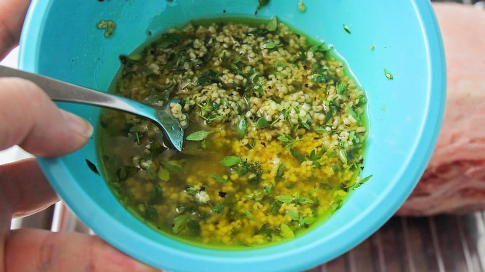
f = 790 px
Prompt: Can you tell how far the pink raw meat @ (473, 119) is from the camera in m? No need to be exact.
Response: 0.51 m

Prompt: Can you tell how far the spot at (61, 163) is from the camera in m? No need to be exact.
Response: 0.38 m

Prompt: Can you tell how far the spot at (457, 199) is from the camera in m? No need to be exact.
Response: 0.53 m

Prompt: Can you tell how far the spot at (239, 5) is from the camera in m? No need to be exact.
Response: 0.48 m

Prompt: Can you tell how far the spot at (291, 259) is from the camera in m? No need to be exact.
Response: 0.38 m

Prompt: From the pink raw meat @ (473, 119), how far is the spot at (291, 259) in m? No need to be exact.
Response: 0.19 m

